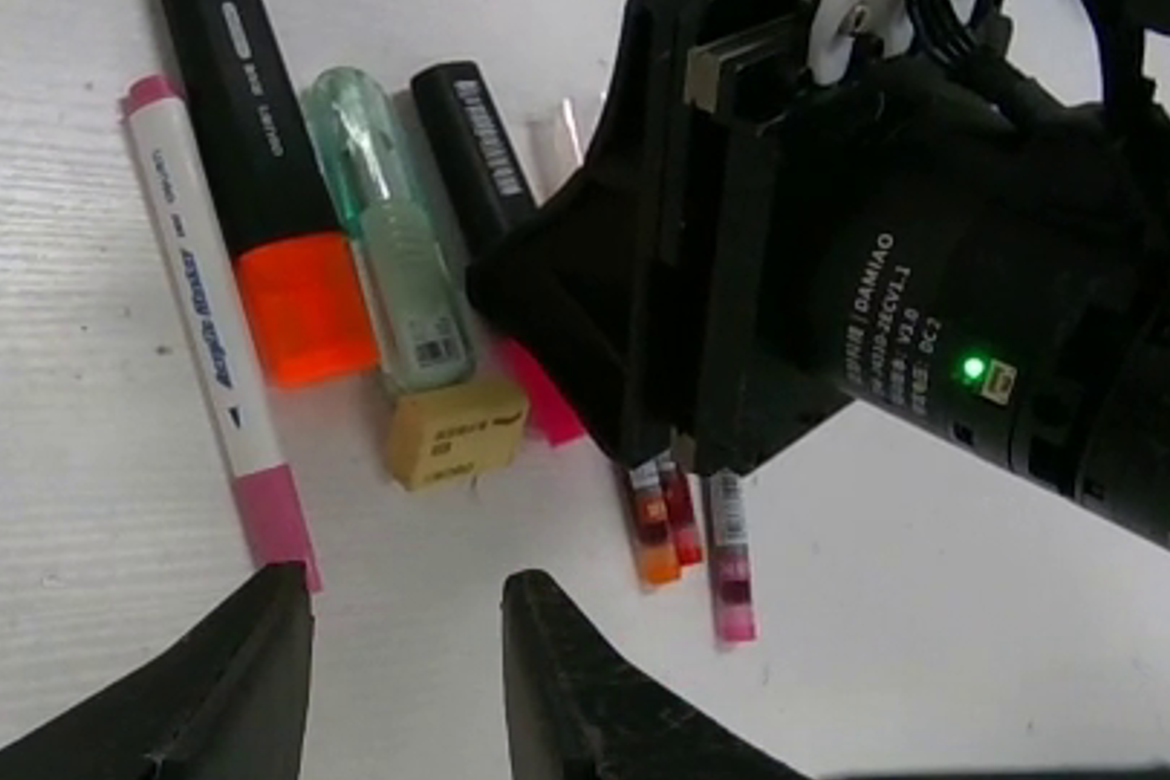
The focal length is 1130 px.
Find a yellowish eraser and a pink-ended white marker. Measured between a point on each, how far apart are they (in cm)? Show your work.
Yellowish eraser: at (449, 434), depth ≈ 27.1 cm
Pink-ended white marker: at (186, 221), depth ≈ 25.2 cm
Offset across the image ≈ 7.5 cm
Depth offset = 27.1 − 25.2 = 1.9 cm
Straight-line distance = √(offset across the image² + depth offset²) = √(7.5² + 1.9²) = 7.7 cm
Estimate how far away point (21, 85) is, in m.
0.243
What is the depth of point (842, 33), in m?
0.179
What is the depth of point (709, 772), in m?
0.079
